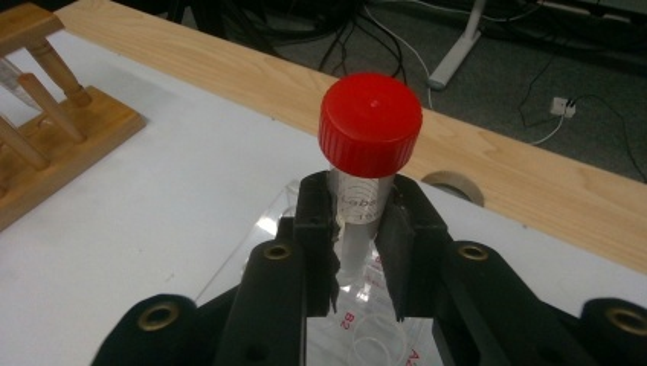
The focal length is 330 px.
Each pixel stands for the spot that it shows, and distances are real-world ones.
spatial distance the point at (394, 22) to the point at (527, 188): 151.6 centimeters
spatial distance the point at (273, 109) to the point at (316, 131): 5.2 centimeters
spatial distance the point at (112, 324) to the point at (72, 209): 9.5 centimeters
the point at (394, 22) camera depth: 155.3 centimeters
